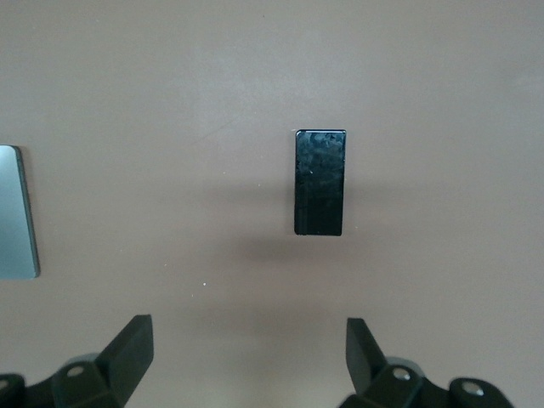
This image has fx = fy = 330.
### What is the Euclidean distance between point <169, 59> and point <212, 216> (centimeters)? Reply in plain English.
roughly 23.3 cm

### depth of point <47, 122>
Answer in centimeters. Reply in plain English.
Roughly 48.1 cm.

### Would you say point <45, 375> is behind point <138, 377>, depth-wise, from the camera's view? (yes/no)
yes

### dist point <65, 155> to point <303, 142> (centimeters)? Reply in plain English.
Around 35.7 cm, point to point.

### Based on this photo, what's the distance between point <138, 377> and point <47, 122> (centimeters)? Reply in plain English.
My estimate is 48.6 cm.

